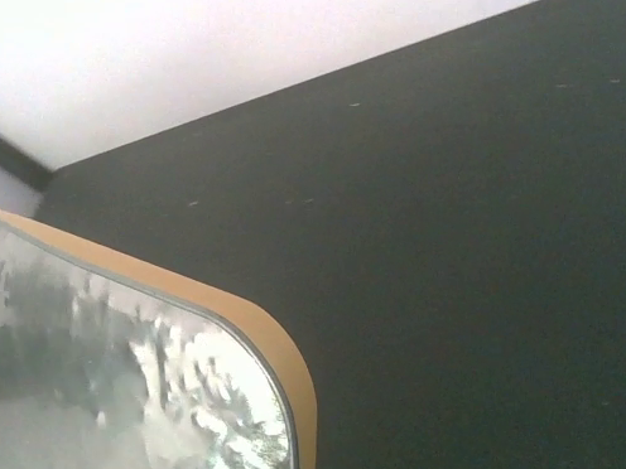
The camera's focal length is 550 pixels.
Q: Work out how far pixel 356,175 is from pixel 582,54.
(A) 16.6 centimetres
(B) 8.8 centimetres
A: A
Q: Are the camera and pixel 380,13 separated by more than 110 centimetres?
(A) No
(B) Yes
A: A
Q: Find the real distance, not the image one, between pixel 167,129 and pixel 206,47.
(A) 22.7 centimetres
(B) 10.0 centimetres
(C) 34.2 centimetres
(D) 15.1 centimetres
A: D
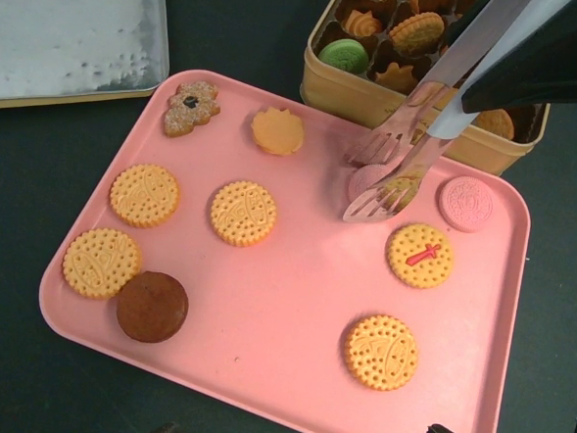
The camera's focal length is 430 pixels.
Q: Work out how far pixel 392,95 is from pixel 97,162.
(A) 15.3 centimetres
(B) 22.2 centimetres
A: B
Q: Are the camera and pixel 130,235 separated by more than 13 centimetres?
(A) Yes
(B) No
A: A
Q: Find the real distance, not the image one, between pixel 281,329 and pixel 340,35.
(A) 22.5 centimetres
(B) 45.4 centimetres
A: A
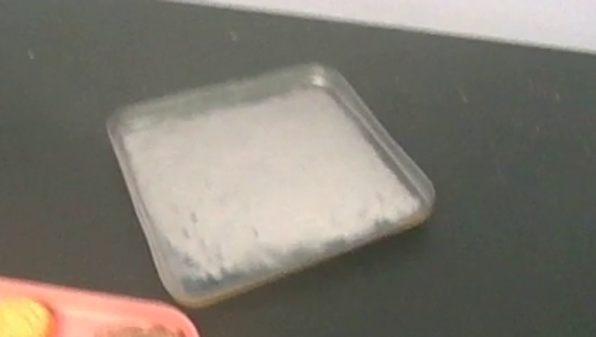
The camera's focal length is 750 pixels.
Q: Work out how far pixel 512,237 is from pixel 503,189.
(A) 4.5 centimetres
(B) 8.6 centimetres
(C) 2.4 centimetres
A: A
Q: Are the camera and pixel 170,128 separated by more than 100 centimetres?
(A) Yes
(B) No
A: B
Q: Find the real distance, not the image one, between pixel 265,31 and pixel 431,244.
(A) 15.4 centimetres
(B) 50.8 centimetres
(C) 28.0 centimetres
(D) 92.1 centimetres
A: C
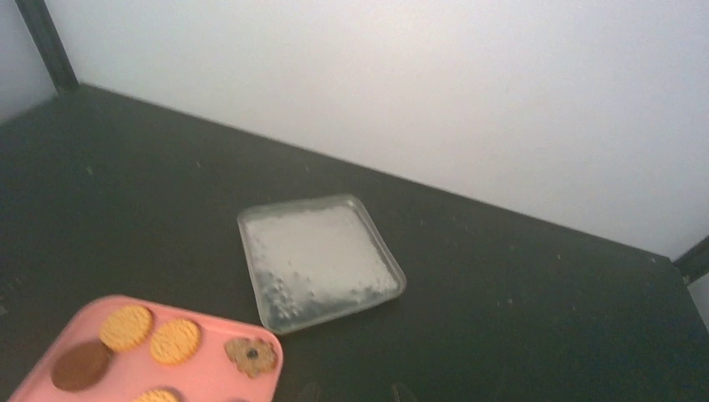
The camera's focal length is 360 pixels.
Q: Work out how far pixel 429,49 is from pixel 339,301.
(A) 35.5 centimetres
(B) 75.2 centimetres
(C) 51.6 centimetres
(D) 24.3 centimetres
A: A
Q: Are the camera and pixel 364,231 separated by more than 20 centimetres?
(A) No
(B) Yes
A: B
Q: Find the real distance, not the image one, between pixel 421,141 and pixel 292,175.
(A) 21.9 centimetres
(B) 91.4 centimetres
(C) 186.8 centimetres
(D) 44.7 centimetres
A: A
